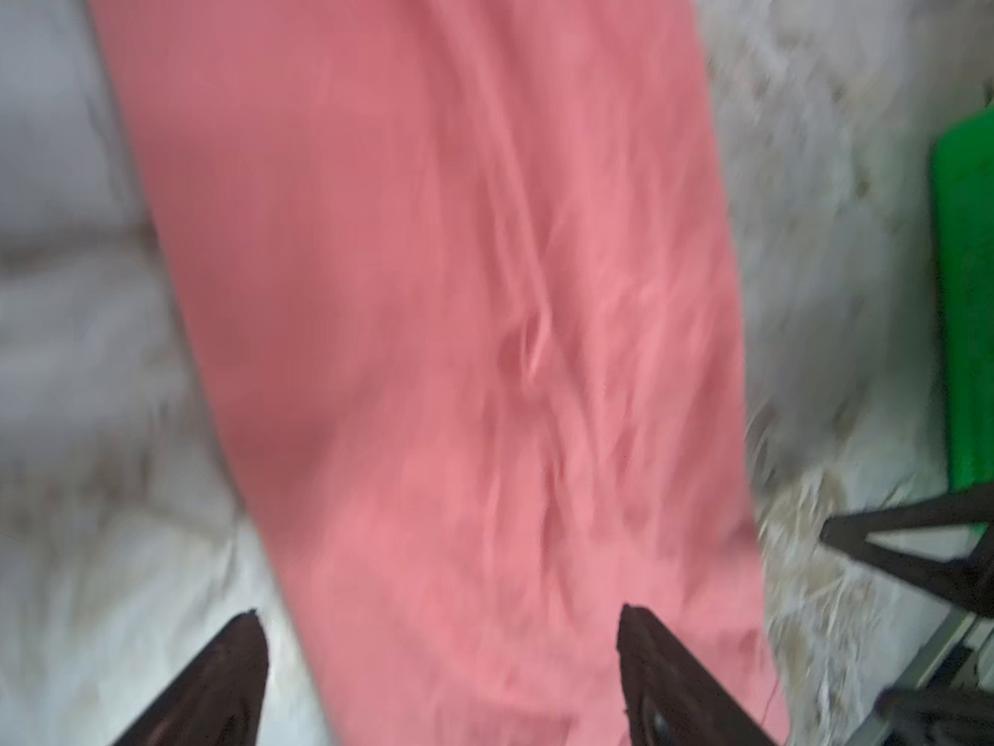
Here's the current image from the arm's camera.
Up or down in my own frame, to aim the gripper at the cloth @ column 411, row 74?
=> Up.
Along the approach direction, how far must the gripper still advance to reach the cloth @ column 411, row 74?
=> About 12 cm.
